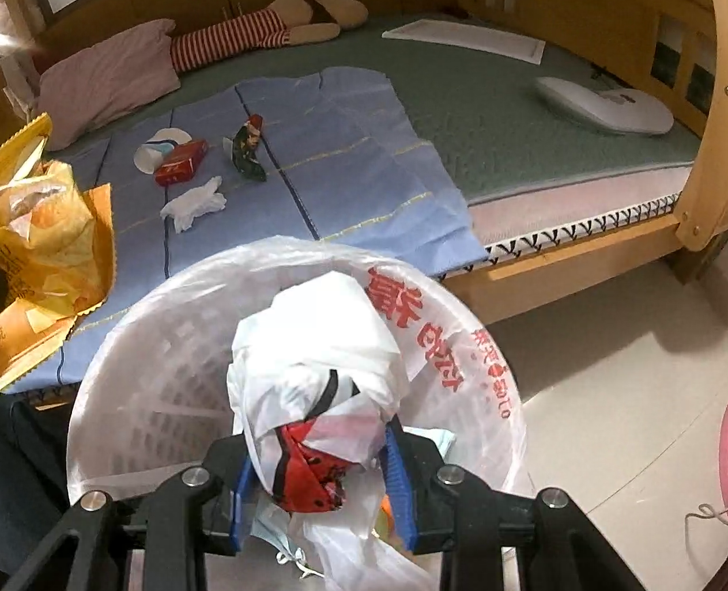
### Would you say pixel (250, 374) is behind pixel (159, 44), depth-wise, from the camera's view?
Nope.

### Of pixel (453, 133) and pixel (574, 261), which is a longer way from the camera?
pixel (453, 133)

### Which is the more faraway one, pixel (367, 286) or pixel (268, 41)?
pixel (268, 41)

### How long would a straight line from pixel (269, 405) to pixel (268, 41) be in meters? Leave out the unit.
1.251

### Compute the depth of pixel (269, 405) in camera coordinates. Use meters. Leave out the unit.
0.083

